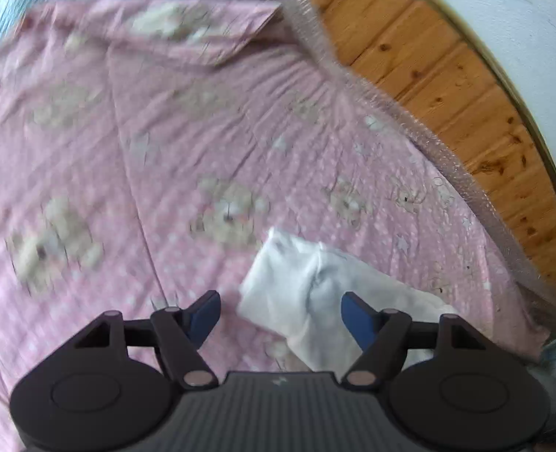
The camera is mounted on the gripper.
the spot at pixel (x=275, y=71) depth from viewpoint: 11.9 inches.
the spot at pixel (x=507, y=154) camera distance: 13.7 inches.
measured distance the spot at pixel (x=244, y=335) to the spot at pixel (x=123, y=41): 11.5 inches.
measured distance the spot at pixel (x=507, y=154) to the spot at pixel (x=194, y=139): 19.7 inches.
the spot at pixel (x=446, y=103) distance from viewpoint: 13.7 inches.
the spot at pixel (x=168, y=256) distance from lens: 6.1 inches.
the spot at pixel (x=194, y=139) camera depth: 7.9 inches.
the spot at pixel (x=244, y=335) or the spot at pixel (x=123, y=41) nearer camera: The spot at pixel (x=244, y=335).
